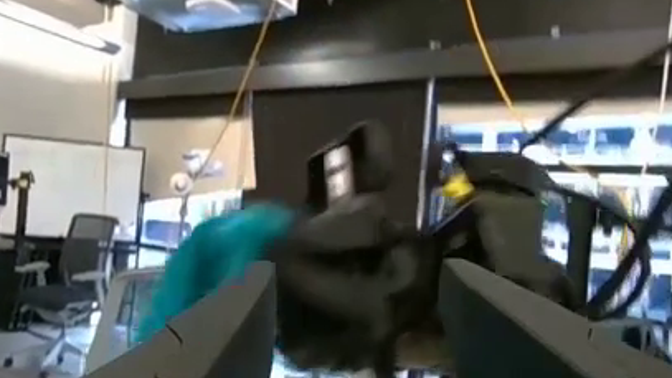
Q1. camera to pixel (484, 345) distance pls
(A) 5 cm
(B) 9 cm
A1. B

Q2. Which of these is closer to the viewer: pixel (464, 281) or pixel (329, 316)?
(A) pixel (464, 281)
(B) pixel (329, 316)
A2. A

Q3. Which of pixel (367, 337) and pixel (243, 337) is at the front, depth-wise?
(A) pixel (367, 337)
(B) pixel (243, 337)
A3. B

Q4. Pixel (558, 363) closer than 2.9 cm to the lens?
(A) Yes
(B) No
A4. B

Q5. So how far away from us is pixel (489, 355) in this picture?
(A) 8 cm
(B) 15 cm
A5. A

Q6. Calculate the distance from pixel (558, 363) to pixel (243, 337).
(A) 8 cm
(B) 6 cm
(C) 12 cm
(D) 4 cm
A6. D

